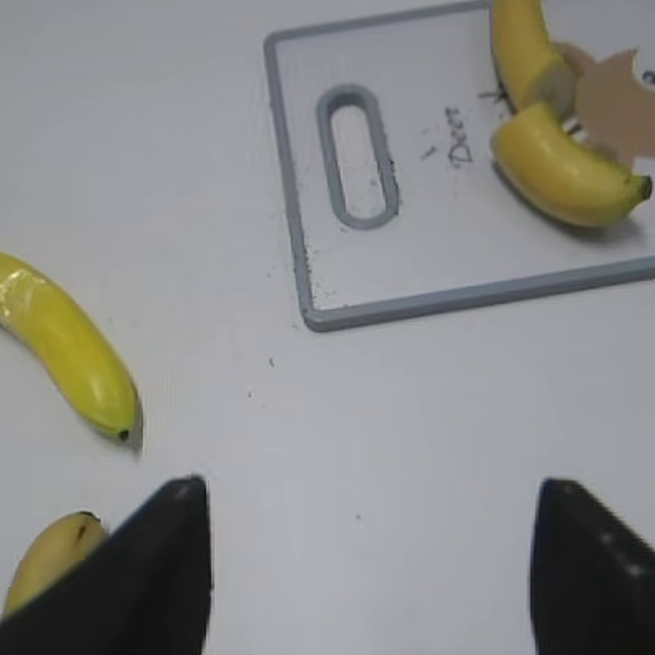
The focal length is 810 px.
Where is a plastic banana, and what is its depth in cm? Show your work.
Location: (574, 185)
Endpoints: (501, 127), (626, 215)
Span in pixels = sqrt((626 - 501)^2 + (215 - 127)^2) = 153 px
Physical span: about 8.3 cm
Depth = focal length * physical span / span in pixels = 810 * 8.3 / 153 = 43.9 cm
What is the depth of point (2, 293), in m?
0.44
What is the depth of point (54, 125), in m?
0.54
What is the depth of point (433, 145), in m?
0.50
